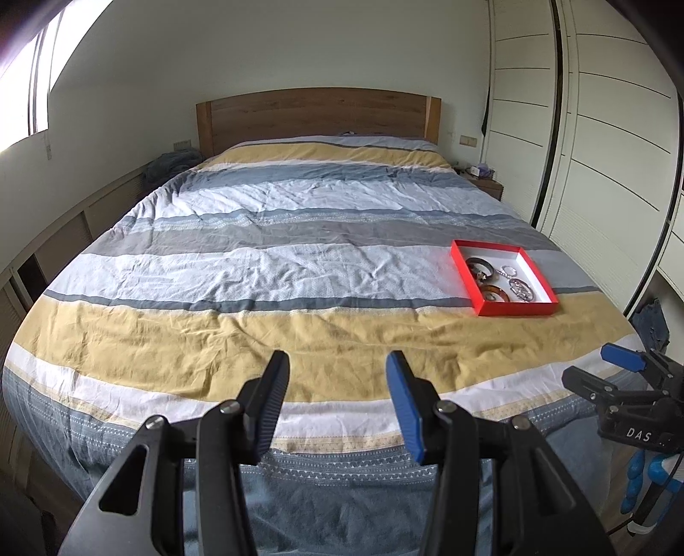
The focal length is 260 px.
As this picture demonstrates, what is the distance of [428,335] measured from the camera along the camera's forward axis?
0.382 meters

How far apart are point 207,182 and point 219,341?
1076 millimetres

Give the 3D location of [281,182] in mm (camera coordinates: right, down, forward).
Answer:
(-241, -443, 1025)

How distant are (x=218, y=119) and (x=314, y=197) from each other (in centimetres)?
141.9

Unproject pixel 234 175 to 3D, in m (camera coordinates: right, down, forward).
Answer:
(-0.531, -0.572, 1.174)

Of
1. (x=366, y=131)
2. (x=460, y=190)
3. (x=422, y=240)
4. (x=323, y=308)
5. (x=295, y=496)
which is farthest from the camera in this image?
(x=366, y=131)

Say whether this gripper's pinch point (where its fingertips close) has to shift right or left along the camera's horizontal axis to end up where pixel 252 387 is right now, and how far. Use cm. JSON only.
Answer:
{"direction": "left", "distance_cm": 3.1}

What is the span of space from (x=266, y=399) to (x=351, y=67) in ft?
6.965

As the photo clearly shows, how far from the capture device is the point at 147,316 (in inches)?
15.37

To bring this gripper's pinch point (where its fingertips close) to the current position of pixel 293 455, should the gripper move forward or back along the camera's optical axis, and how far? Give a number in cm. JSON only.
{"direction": "forward", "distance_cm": 10.3}

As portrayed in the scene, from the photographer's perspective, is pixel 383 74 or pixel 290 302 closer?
pixel 290 302

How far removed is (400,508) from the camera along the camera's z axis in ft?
0.643

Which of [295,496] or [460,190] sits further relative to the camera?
[460,190]

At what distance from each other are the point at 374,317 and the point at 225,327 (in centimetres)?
24.1

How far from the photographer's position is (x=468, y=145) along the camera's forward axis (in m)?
1.822

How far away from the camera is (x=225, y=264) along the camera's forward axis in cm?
52.4

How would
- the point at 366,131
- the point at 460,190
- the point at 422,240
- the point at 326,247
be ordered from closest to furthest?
the point at 326,247, the point at 422,240, the point at 460,190, the point at 366,131

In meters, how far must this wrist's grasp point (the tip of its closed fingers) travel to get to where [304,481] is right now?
0.186

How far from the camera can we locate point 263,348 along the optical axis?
36.0cm

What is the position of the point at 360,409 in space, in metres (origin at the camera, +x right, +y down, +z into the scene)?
(0.026, 0.147, 0.294)

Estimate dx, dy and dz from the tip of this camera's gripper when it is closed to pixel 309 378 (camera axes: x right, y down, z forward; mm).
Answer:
(-37, 83, 196)

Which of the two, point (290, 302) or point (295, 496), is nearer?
point (295, 496)

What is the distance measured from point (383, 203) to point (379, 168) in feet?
1.799

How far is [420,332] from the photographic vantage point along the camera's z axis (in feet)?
1.271

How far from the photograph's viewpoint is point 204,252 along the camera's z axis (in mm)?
568

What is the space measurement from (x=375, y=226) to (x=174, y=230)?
1.960ft

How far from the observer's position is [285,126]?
1624 mm
